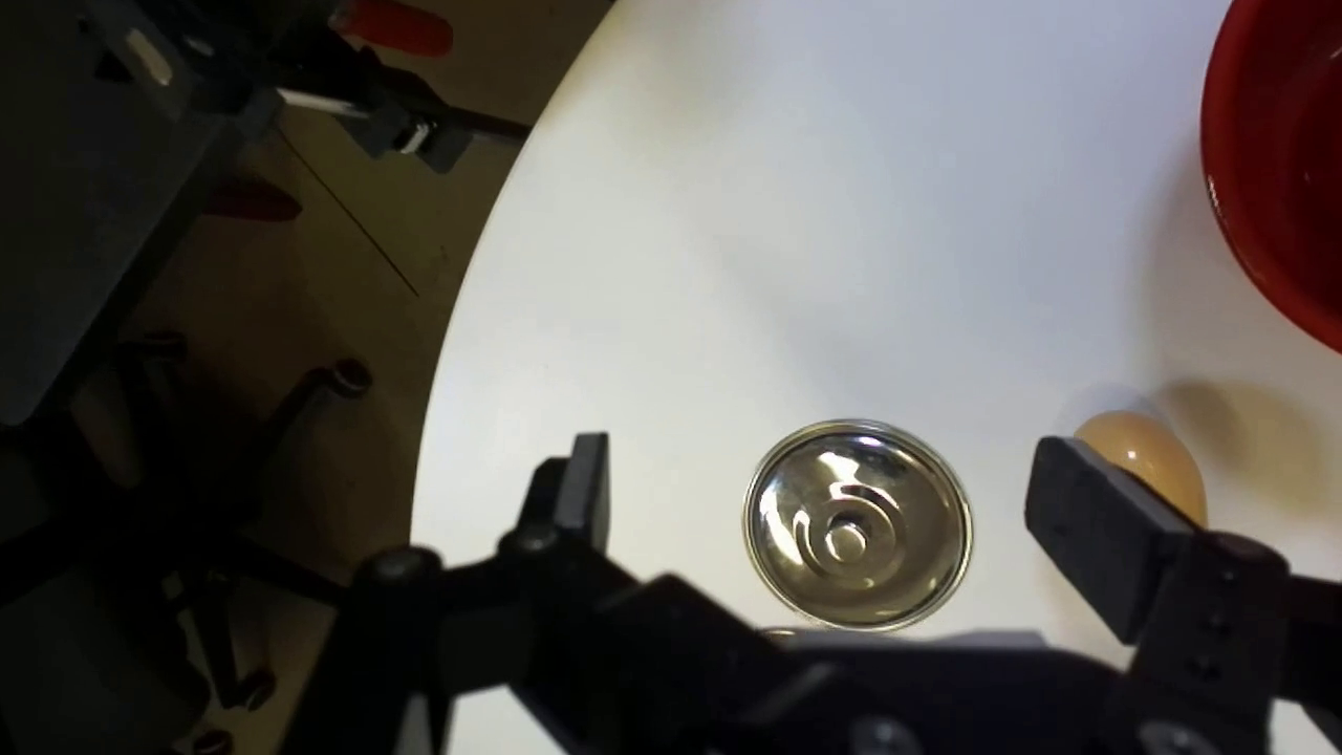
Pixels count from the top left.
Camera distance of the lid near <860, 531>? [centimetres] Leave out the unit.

33.0

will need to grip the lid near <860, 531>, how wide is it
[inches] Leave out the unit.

3.8

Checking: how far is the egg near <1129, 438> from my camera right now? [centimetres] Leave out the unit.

25.9

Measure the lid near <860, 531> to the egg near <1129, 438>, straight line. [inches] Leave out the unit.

4.4

